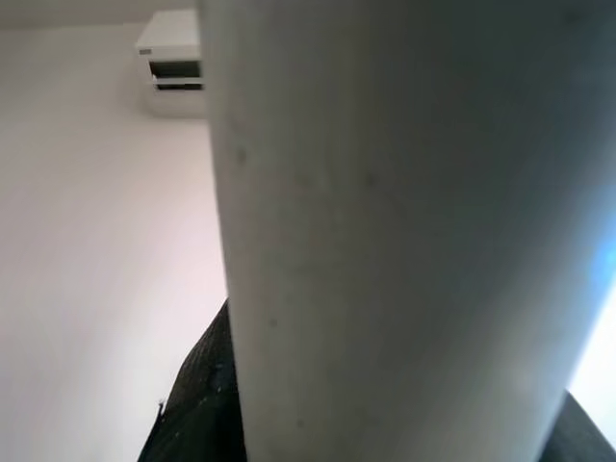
The surface at (243, 446) appears at a camera distance of 6.7 centimetres.
The surface at (336, 228) appears at a camera distance of 6.4 centimetres.
The surface at (407, 135) appears at a camera distance of 5.6 centimetres.
The surface at (375, 198) appears at a camera distance of 5.9 centimetres.
